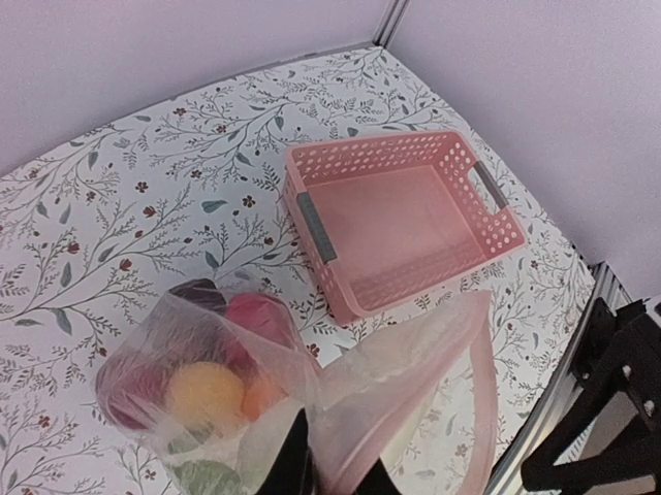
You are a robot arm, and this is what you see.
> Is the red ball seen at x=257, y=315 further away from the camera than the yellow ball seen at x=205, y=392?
yep
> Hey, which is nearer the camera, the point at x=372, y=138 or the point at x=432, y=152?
the point at x=372, y=138
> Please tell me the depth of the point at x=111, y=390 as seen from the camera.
29.2 centimeters
